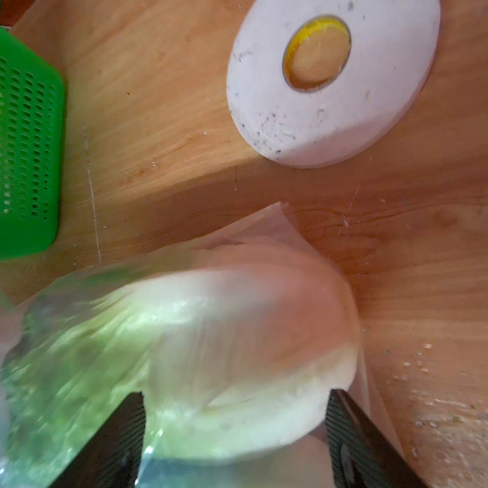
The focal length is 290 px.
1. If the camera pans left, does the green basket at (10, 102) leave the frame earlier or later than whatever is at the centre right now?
Later
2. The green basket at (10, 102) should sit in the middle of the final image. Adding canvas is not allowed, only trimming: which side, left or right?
Right
